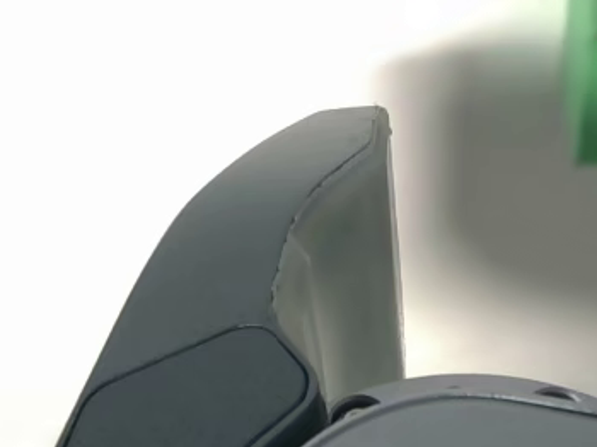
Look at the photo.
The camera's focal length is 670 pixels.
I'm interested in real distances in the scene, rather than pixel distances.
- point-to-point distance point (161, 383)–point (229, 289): 1.4 cm
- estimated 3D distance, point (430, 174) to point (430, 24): 4.6 cm
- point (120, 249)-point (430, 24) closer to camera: Point (430, 24)
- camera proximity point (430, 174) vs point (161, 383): Point (161, 383)
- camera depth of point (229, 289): 8.2 cm
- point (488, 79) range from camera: 17.6 cm
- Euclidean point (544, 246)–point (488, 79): 5.9 cm
